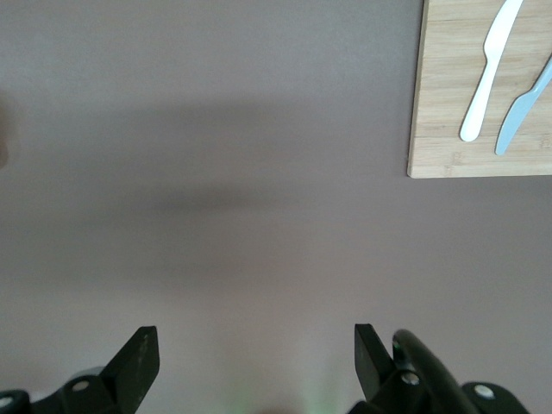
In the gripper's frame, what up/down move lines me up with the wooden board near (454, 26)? up 24.2cm
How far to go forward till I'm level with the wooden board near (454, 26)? 24.3cm
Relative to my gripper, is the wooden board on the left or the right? right
